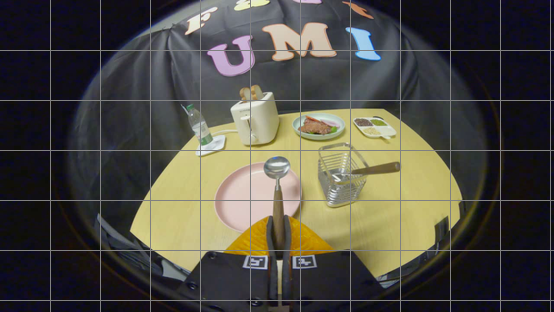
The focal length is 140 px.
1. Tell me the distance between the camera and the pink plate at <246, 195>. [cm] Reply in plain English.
The pink plate at <246, 195> appears at a camera distance of 33.0 cm.
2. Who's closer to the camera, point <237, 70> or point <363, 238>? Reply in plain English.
In the depth comparison of point <237, 70> and point <363, 238>, the closer one is point <363, 238>.
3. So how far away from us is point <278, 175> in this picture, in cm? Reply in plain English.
The depth of point <278, 175> is 22.8 cm.
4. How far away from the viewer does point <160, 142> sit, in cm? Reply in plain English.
Relative to the camera, point <160, 142> sits at a depth of 69.9 cm.
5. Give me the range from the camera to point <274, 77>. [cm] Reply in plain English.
Point <274, 77> has a depth from the camera of 64.6 cm.
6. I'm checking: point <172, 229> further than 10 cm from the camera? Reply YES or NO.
YES
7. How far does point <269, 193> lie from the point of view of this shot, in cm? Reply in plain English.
Looking through the camera, point <269, 193> is about 32.5 cm away.
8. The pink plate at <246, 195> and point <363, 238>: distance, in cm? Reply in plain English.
The pink plate at <246, 195> and point <363, 238> sit about 28.3 cm from each other.
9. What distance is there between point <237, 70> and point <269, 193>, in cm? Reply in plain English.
Straight-line distance, point <237, 70> to point <269, 193>: 77.3 cm.
